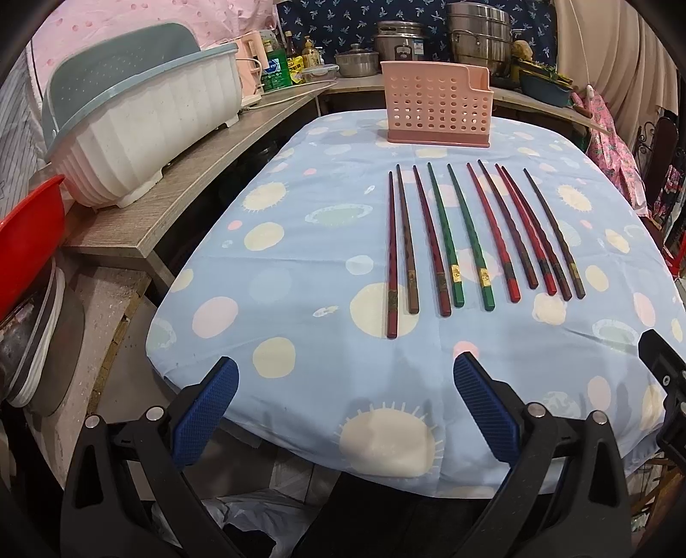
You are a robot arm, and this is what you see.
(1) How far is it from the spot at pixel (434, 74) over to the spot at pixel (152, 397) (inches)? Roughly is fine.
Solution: 26 inches
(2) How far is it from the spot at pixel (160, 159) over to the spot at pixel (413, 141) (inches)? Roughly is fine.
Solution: 16 inches
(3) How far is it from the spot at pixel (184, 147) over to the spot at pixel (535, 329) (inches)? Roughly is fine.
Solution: 21 inches
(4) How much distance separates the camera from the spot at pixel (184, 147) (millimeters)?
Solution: 351 millimeters
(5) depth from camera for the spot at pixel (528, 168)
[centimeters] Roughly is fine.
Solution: 31 centimeters
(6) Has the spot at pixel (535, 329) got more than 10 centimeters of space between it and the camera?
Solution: yes
